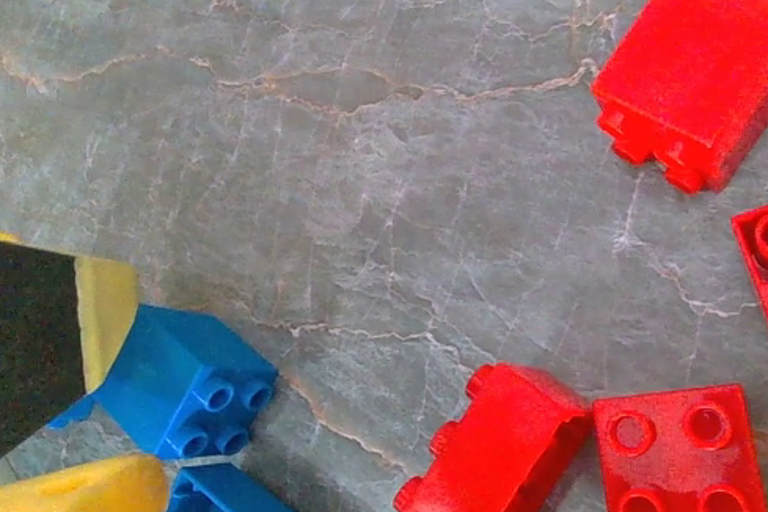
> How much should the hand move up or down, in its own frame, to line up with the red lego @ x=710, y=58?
You'd move 5.3 cm up.
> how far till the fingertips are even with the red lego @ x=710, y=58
Still 6.7 cm.
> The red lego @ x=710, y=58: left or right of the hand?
Confirmed: right.
